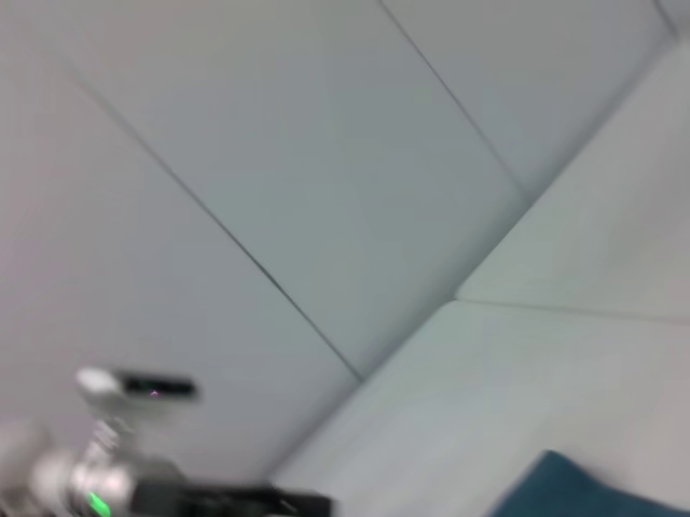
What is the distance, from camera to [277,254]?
34.47 inches

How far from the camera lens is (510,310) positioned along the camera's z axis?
31.36 inches

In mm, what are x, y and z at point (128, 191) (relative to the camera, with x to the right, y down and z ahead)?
(-274, -86, 807)

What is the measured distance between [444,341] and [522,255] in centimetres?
15.9

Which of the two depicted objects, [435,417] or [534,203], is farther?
[534,203]

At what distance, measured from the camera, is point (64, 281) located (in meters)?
0.794

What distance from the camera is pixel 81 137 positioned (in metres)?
0.784

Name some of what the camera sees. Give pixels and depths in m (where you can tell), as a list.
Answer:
- green light [99,504]
- shirt [587,489]: 0.498 m

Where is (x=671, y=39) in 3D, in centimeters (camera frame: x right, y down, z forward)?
(51.1, -35.6, 105.4)

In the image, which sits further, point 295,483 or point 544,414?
point 295,483

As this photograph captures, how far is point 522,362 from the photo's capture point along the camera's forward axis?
69.5 cm

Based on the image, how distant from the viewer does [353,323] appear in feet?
3.019

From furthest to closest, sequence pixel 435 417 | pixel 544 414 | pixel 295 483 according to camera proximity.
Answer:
pixel 295 483, pixel 435 417, pixel 544 414

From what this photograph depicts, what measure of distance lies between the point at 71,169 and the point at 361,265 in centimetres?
39.0

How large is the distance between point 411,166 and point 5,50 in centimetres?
52.3

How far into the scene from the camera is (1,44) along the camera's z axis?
0.747m

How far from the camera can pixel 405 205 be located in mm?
934

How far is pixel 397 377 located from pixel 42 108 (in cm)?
54.8
